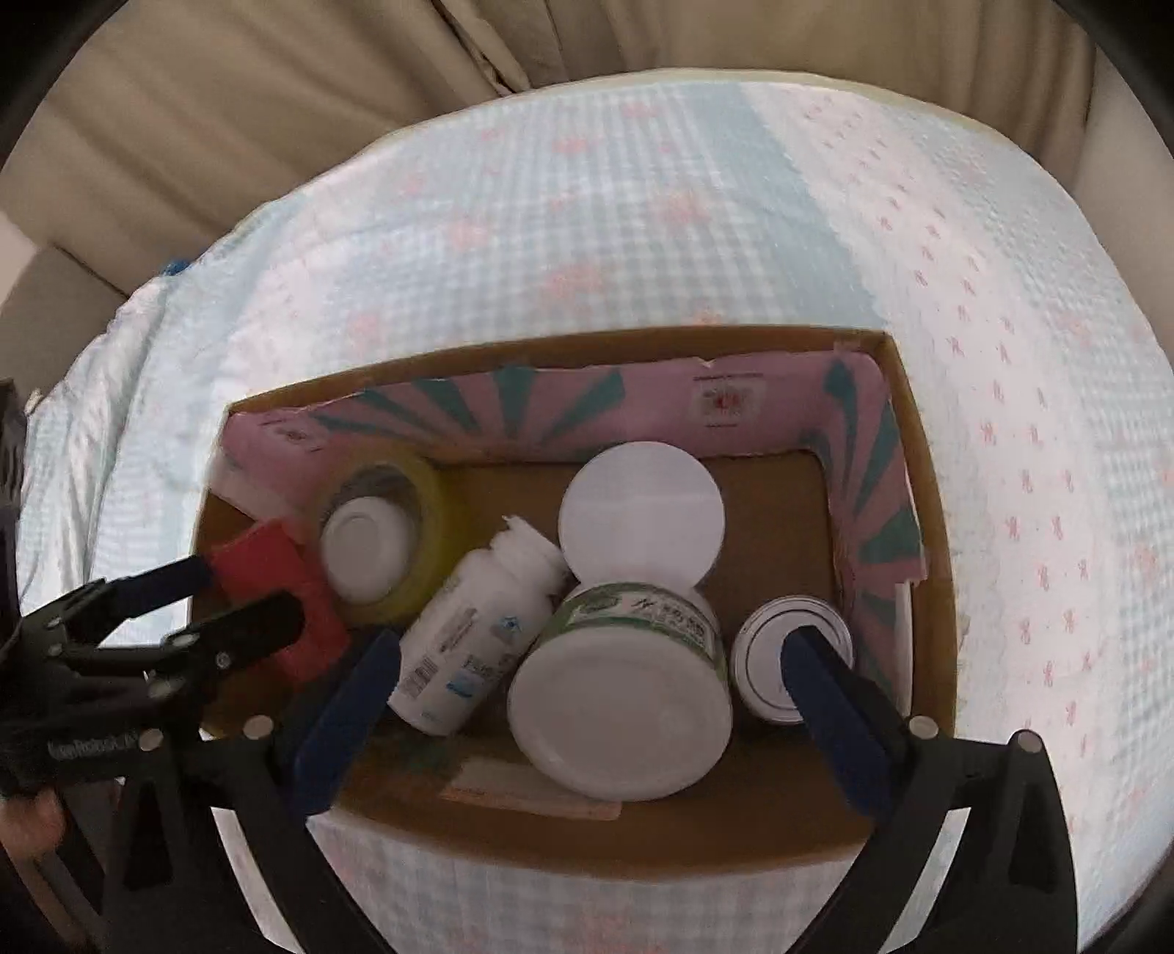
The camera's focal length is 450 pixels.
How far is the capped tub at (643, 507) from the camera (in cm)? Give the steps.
True size ≈ 6.3 cm
Edge pixels: (560, 508), (725, 525)
Apparent size = √((725 − 560)² + (525 − 508)²) = 166 px
Depth = focal length × true size / apparent size = 450 × 6.3 / 166 = 17.1 cm
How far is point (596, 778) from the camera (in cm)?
11.6
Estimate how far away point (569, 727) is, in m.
0.12
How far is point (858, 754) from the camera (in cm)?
6.2
